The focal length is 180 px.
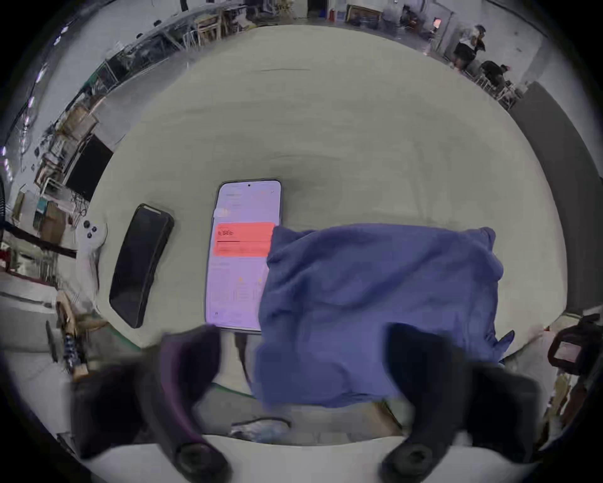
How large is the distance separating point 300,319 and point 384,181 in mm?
187

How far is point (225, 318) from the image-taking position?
0.499 ft

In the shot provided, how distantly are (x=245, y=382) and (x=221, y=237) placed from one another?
15.5cm

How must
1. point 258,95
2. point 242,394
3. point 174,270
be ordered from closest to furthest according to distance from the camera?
point 242,394
point 174,270
point 258,95

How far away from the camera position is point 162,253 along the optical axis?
178 millimetres

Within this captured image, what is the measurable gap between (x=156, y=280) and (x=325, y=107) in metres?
0.352

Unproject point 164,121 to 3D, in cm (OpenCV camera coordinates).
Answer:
(-29.2, -25.6, 24.8)

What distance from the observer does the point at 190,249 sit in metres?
0.179

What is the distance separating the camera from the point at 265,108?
23.9 centimetres

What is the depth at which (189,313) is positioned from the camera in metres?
0.159

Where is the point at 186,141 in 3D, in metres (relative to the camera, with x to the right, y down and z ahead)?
(-0.192, -0.167, 0.225)

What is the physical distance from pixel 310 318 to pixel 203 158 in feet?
0.815

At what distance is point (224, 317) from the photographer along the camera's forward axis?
152 mm

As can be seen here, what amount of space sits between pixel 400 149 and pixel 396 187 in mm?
76

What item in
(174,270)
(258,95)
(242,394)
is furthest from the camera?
(258,95)

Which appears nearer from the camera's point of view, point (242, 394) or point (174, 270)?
point (242, 394)

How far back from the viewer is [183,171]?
0.209 m

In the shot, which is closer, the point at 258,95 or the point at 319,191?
the point at 319,191

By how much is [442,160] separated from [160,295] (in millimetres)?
454

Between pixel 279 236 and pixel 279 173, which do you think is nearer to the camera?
pixel 279 236

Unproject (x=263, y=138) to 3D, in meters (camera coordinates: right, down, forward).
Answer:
(-0.053, -0.144, 0.219)

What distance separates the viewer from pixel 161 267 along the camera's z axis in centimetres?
17.3

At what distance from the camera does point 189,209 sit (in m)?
0.192
